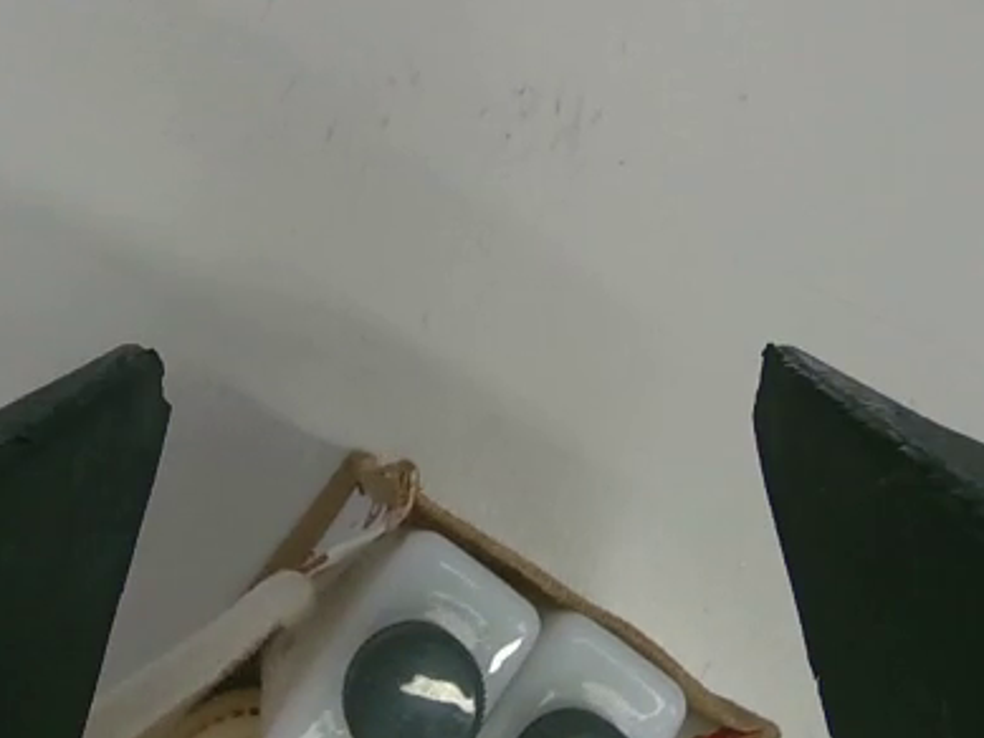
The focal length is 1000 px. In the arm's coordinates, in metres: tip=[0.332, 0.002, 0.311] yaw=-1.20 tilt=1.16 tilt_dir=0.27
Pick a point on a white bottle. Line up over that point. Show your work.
White bottle: at (390, 676)
Going straight down, the gripper lands at: (306, 467)
Error right in the image ≈ 0.009 m
Error up in the image ≈ -0.059 m
Image right, in the arm's axes = (cos(yaw), sin(yaw)) = (cos(-1.20), sin(-1.20)) = (0.362, -0.932)
Image up, in the arm's axes = (-sin(yaw), cos(yaw)) = (0.932, 0.362)
Move = error right × image right + error up × image up = 0.009 × (0.362, -0.932) + (-0.059) × (0.932, 0.362) = (-0.052, -0.030) m
Target = tip + move = (0.332, 0.002) + (-0.052, -0.030) = (0.280, -0.028) m
Length of the move = √((-0.052)² + (-0.030)²) = 0.060 m
Lined up already (within 0.02 m)? 0.060 ≥ 0.02, so no
